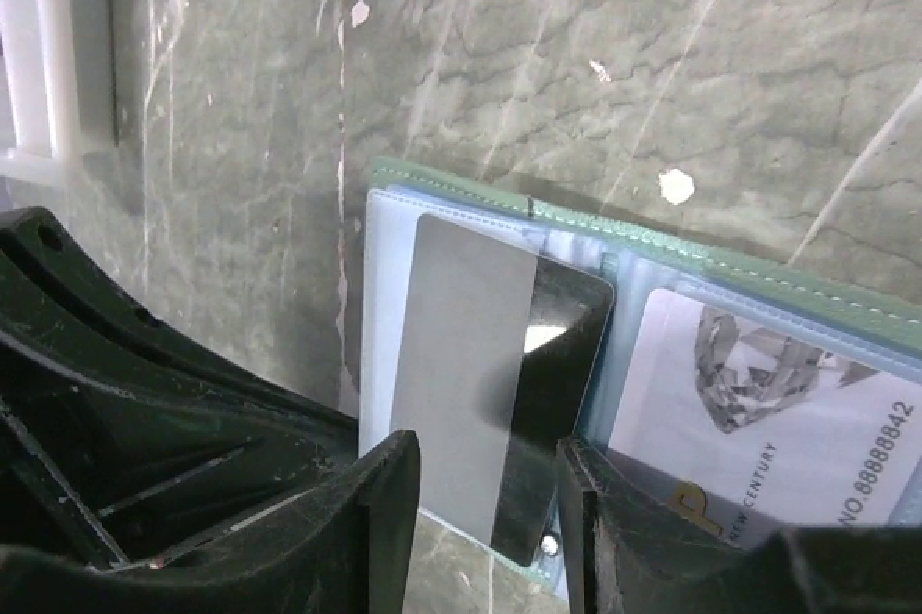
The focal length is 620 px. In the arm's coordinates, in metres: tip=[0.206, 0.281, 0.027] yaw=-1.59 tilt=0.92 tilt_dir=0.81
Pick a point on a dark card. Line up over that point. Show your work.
Dark card: pixel (493, 375)
Going straight down, the gripper lands at: (527, 428)
Offset right in the image ~ -0.012 m
Offset up in the image ~ 0.012 m
Image right, in the arm's axes = (cos(yaw), sin(yaw)) = (cos(-1.59), sin(-1.59)) = (-0.019, -1.000)
Image up, in the arm's axes = (-sin(yaw), cos(yaw)) = (1.000, -0.019)
Move = offset right * image right + offset up * image up = -0.012 * (-0.019, -1.000) + 0.012 * (1.000, -0.019) = (0.012, 0.012) m
Target = tip + move = (0.206, 0.281) + (0.012, 0.012) = (0.218, 0.293) m
Length of the move = sqrt(0.012**2 + 0.012**2) = 0.017 m
Already lined up (within 0.02 m)? 0.017 < 0.02, so yes
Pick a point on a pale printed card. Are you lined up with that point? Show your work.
Pale printed card: pixel (782, 422)
Going straight down, the gripper lands at: (527, 428)
Offset right in the image ~ 0.060 m
Offset up in the image ~ 0.018 m
Image right, in the arm's axes = (cos(yaw), sin(yaw)) = (cos(-1.59), sin(-1.59)) = (-0.019, -1.000)
Image up, in the arm's axes = (-sin(yaw), cos(yaw)) = (1.000, -0.019)
Move = offset right * image right + offset up * image up = 0.060 * (-0.019, -1.000) + 0.018 * (1.000, -0.019) = (0.017, -0.060) m
Target = tip + move = (0.206, 0.281) + (0.017, -0.060) = (0.223, 0.221) m
Length of the move = sqrt(0.017**2 + (-0.060)**2) = 0.062 m
Lined up (within 0.02 m)? 0.062 >= 0.02, so no
